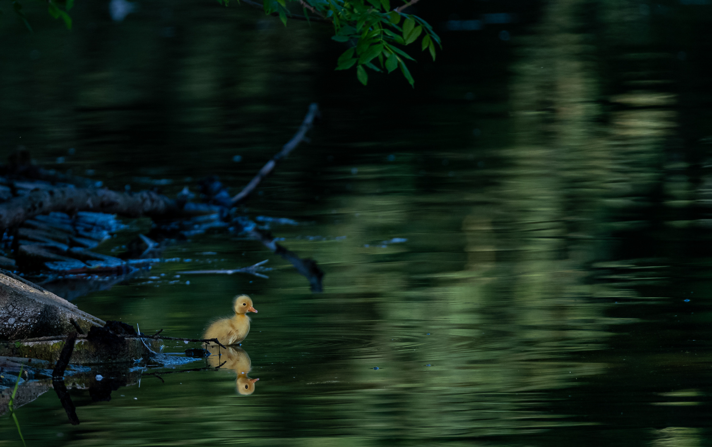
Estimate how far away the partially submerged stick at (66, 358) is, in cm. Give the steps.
Endpoints: (74, 331), (55, 379)
Physical size ≈ 33.7 cm
Size in pixels = √((74 − 55)² + (379 − 331)²) = 52 px
Focal length ≈ 2290 px
Distance = focal length × physical size ÷ size in pixels = 2290 × 33.7 ÷ 52 = 1484.1 cm
